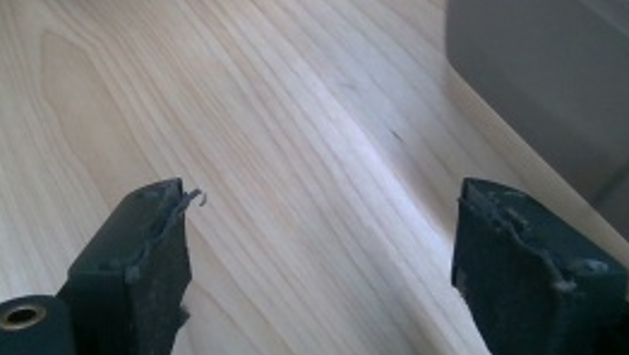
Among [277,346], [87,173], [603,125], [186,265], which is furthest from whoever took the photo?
[87,173]

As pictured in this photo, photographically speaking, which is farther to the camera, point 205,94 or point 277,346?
point 205,94

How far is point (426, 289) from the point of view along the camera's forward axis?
5.74 inches

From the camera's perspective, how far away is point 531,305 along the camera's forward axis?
7.7 cm

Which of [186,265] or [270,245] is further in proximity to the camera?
[270,245]

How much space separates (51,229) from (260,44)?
0.097 metres

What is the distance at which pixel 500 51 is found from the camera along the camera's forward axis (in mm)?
142

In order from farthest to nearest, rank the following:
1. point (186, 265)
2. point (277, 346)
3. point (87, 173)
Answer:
point (87, 173) > point (277, 346) > point (186, 265)

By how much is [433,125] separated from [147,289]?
0.116 meters

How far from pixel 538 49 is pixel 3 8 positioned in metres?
0.214

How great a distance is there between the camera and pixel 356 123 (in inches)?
6.70

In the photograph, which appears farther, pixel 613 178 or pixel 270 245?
pixel 270 245

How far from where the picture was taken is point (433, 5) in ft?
0.609

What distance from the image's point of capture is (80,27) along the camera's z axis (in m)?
0.206

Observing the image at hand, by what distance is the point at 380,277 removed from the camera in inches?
5.85

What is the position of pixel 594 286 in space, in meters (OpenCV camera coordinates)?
(0.036, 0.014, 0.069)

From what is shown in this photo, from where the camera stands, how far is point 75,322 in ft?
0.223

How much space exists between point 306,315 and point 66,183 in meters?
0.097

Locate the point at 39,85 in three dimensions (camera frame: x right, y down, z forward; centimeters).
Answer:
(-10.7, -3.6, 19.7)

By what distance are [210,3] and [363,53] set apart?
0.066m

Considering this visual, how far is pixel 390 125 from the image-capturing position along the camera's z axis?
6.62 inches

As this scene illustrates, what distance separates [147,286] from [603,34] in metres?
0.097

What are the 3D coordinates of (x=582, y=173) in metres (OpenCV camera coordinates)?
(0.071, -0.001, 0.143)
